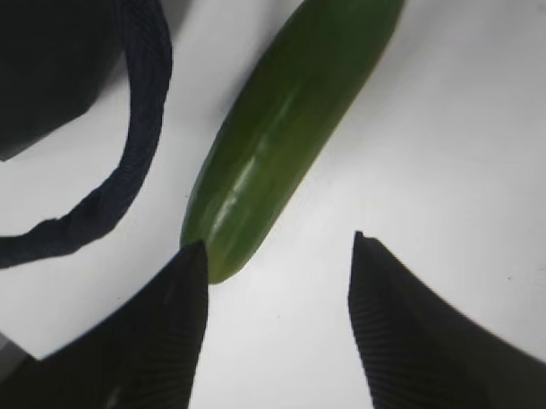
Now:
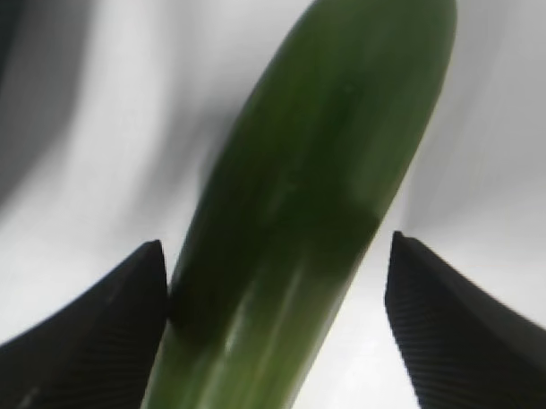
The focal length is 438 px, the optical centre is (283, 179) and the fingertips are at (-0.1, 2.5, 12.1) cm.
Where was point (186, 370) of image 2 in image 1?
[226, 168]
